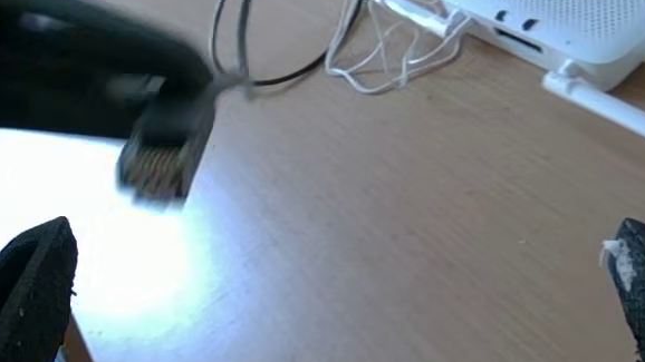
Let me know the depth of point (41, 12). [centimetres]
Approx. 15.5 centimetres
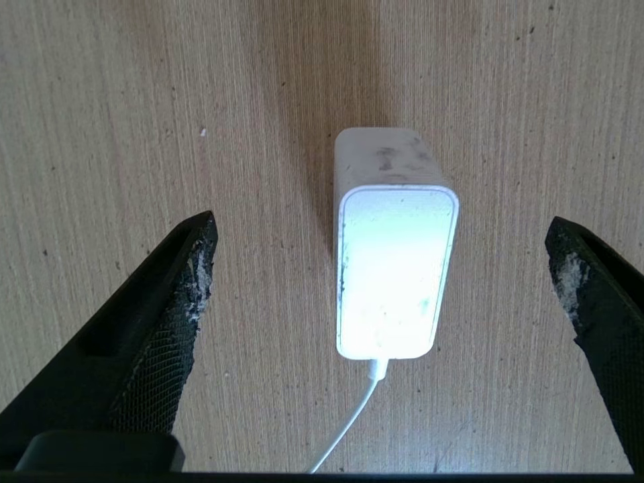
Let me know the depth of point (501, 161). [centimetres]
Approx. 16.5 centimetres
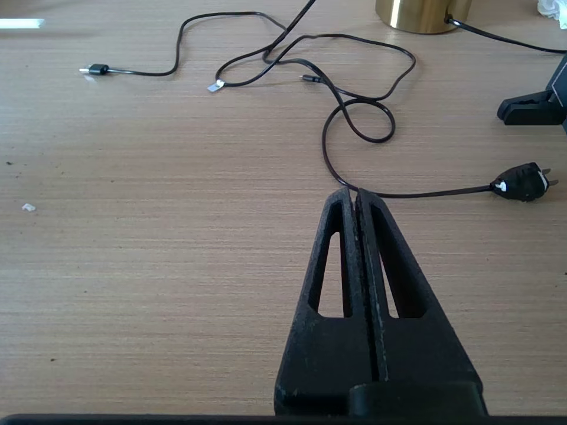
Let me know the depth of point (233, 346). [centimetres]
Approx. 27.3 centimetres
